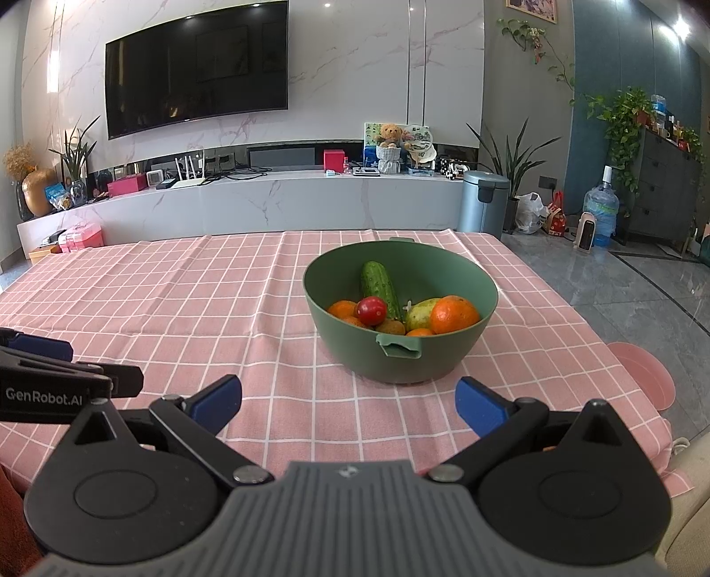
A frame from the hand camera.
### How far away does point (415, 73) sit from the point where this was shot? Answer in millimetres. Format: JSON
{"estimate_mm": 1565}

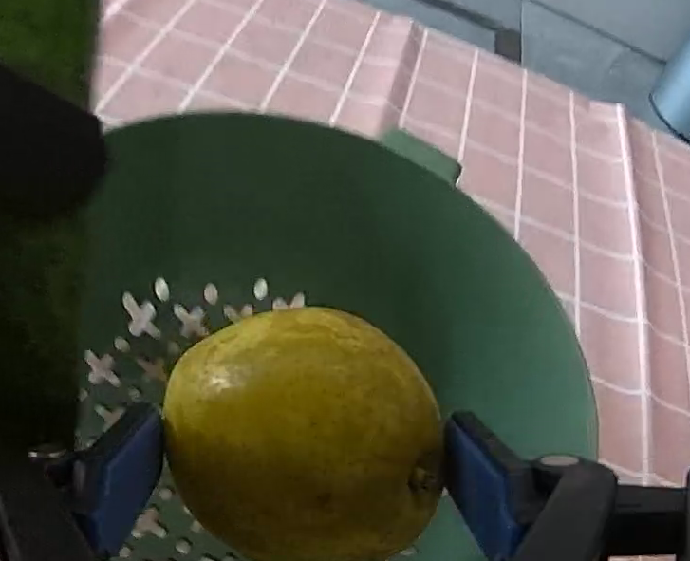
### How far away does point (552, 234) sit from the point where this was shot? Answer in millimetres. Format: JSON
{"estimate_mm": 375}

